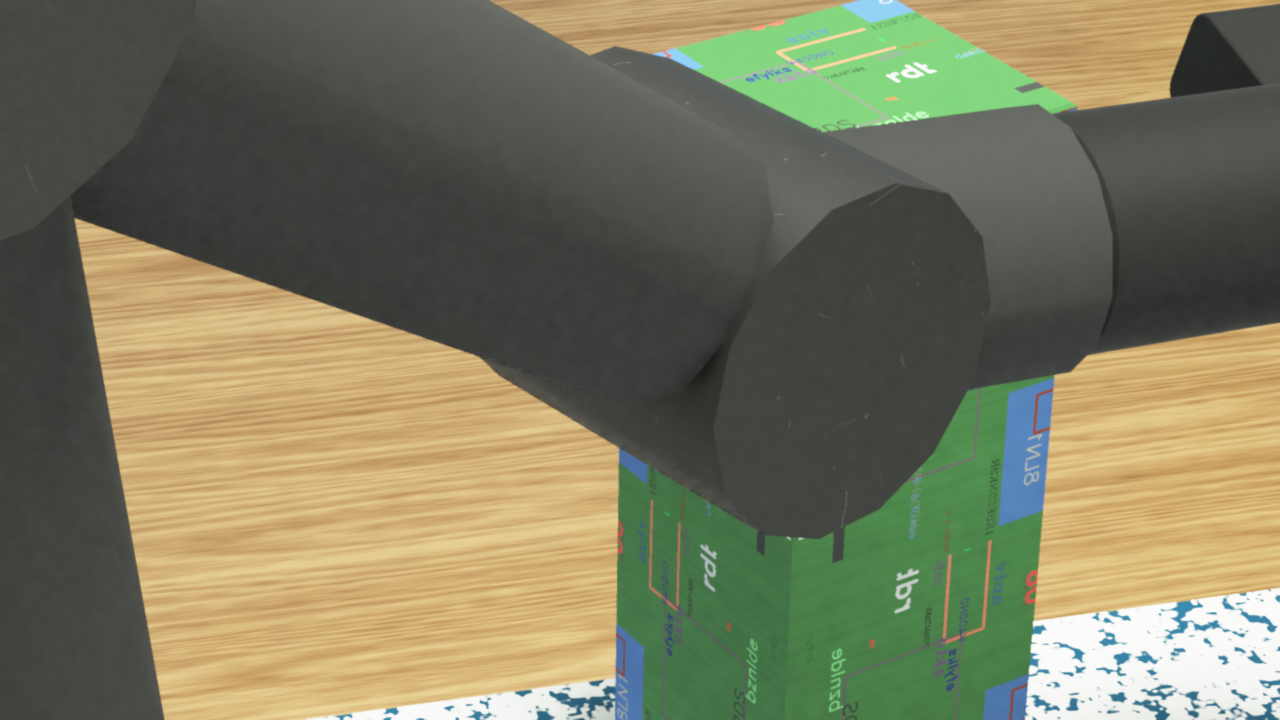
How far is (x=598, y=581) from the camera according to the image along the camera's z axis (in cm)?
255.6

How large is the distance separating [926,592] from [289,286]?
0.999 ft

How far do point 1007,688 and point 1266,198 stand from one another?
18.1cm

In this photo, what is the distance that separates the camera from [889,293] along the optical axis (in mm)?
626

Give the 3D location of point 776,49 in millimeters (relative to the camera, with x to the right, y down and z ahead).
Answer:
(30, -68, 767)

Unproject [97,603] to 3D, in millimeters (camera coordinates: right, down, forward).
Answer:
(-69, 31, 450)

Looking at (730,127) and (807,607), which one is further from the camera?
(807,607)

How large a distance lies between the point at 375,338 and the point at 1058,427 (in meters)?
0.556

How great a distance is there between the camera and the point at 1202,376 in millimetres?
2831

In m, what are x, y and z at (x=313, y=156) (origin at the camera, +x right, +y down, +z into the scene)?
(-0.044, -0.027, 0.474)

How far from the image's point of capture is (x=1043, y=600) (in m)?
2.544

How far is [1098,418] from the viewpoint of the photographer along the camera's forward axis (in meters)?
2.771

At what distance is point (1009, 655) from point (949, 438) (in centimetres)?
6.9

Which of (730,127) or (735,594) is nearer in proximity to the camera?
(730,127)

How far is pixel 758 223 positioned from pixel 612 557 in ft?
6.525

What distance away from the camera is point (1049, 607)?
2.536 metres

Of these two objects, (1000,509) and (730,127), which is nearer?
(730,127)

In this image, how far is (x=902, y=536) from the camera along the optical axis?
774 millimetres

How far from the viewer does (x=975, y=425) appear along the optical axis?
77.2 centimetres

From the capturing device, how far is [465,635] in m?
2.493

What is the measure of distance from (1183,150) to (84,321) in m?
0.291
